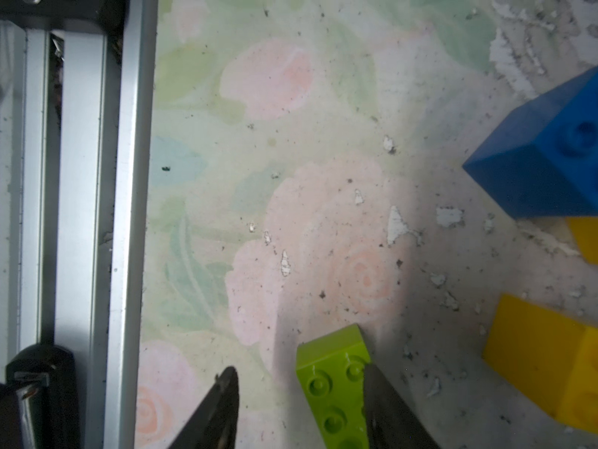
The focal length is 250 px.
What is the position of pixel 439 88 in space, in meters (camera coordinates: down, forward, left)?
(-0.057, 0.116, -0.063)

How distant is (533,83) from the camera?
11.5 cm

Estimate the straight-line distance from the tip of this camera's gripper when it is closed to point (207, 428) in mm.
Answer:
37

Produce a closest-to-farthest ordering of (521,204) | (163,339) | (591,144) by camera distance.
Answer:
(591,144) < (521,204) < (163,339)

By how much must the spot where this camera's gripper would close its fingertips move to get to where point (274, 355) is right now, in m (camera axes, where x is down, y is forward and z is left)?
(0.008, 0.031, 0.011)

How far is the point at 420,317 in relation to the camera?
0.392 ft

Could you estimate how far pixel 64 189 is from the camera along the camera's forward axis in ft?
0.417

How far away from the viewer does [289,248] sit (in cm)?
12.2

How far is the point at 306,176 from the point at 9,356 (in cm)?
18.2

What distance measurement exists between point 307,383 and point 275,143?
99 mm

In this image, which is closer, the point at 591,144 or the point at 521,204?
the point at 591,144

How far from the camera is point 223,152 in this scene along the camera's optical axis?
0.122 metres

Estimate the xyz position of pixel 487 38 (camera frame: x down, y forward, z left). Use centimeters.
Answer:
(-7.6, 11.5, -8.3)

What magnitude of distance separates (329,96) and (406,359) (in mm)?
121

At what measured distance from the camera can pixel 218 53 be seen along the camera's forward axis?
12.1 cm

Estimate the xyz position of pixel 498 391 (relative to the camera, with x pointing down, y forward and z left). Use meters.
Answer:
(0.074, 0.119, -0.094)

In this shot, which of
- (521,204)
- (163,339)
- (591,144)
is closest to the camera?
(591,144)

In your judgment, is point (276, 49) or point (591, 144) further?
point (276, 49)

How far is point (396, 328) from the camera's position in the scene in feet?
0.395

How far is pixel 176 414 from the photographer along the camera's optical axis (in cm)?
12.8

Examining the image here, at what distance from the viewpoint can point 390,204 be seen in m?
0.119

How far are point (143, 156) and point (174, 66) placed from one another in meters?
0.043

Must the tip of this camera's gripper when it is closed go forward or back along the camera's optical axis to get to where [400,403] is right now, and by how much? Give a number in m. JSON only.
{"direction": "back", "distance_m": 0.020}

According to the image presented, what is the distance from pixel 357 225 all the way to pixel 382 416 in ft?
0.231

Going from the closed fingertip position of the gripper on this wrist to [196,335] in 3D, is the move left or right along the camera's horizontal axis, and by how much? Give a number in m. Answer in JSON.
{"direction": "left", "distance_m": 0.051}

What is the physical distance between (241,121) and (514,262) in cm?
14.0
